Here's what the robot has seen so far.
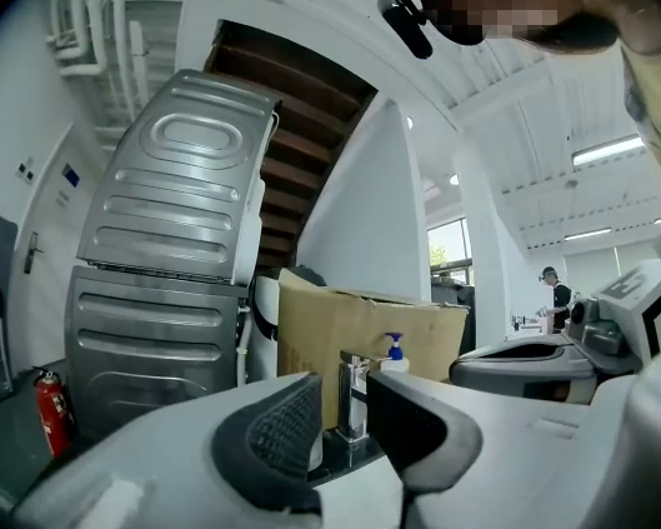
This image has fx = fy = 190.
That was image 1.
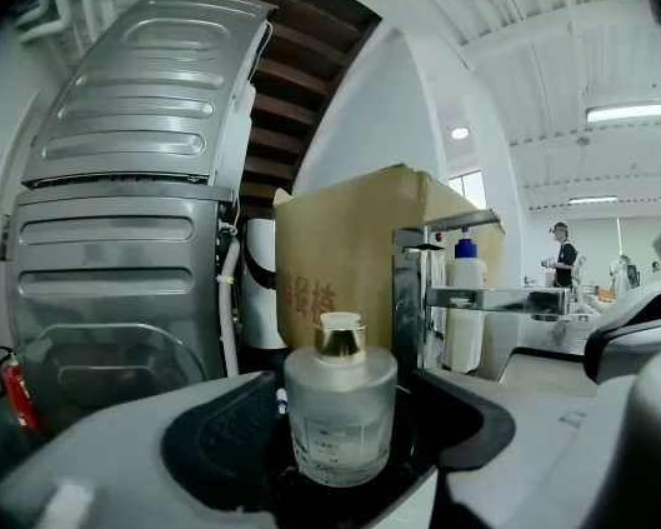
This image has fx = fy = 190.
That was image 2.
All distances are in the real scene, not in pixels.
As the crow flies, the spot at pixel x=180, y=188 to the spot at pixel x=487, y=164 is 183.5 centimetres.
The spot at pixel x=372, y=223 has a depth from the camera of 26.4 centimetres.
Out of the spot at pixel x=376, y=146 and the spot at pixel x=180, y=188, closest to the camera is the spot at pixel x=180, y=188.
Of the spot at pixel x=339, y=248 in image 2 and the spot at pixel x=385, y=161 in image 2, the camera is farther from the spot at pixel x=385, y=161 in image 2.
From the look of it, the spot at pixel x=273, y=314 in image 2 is 98.2 centimetres from the camera.
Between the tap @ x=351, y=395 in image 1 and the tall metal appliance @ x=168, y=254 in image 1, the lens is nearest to the tap.
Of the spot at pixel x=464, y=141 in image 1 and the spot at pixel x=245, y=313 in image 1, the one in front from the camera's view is the spot at pixel x=245, y=313 in image 1.
